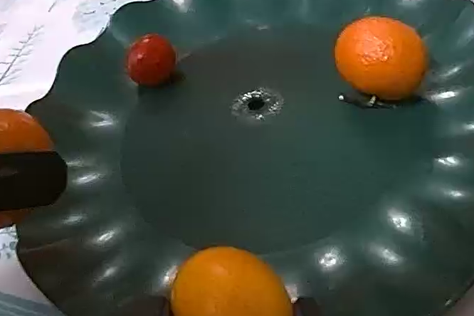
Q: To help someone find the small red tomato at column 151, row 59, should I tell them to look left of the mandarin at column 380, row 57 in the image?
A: yes
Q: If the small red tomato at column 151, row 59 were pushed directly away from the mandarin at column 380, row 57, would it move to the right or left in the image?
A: left
